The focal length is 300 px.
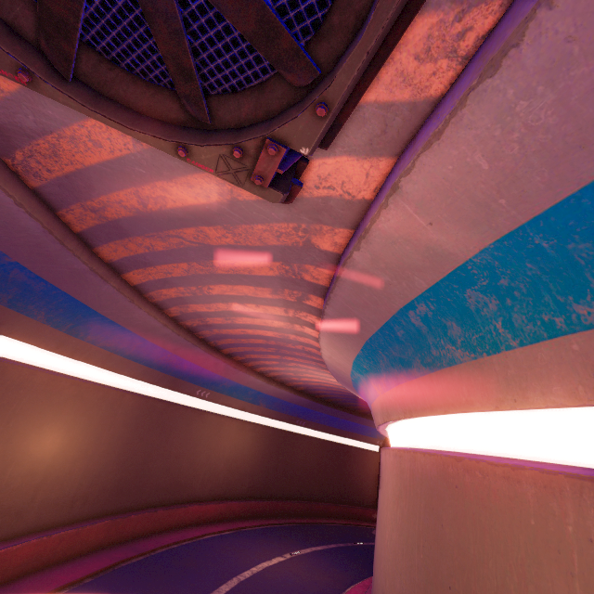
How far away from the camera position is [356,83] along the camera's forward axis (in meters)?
3.47

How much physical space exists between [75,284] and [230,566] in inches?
700

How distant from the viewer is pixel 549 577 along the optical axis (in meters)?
3.96

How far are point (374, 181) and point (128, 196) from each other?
6194 mm

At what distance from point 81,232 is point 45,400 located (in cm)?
845

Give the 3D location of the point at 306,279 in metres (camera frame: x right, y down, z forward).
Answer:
(0.30, -0.53, 9.23)

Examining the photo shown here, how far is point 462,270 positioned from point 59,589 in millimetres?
18737

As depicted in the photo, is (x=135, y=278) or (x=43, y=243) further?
(x=135, y=278)

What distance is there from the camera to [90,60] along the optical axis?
4141 millimetres

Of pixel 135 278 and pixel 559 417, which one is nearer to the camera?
pixel 559 417

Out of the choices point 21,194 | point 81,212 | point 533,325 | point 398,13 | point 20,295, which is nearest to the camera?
point 398,13

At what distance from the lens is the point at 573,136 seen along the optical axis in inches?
116

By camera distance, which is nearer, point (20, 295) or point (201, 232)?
point (201, 232)

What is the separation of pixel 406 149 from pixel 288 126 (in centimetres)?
181

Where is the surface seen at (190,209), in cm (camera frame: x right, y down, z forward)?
(-276, -228, 771)

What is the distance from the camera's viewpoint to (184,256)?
33.0ft

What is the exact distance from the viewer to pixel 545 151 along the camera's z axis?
3.16 meters

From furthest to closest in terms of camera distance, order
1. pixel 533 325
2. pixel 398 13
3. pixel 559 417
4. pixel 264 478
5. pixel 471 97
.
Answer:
1. pixel 264 478
2. pixel 559 417
3. pixel 533 325
4. pixel 471 97
5. pixel 398 13

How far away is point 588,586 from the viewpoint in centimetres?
354

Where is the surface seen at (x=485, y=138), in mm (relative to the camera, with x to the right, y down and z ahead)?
(2152, -1803, 3385)

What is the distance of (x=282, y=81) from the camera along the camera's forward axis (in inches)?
153

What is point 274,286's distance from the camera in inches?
414

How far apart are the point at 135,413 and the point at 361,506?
31392mm
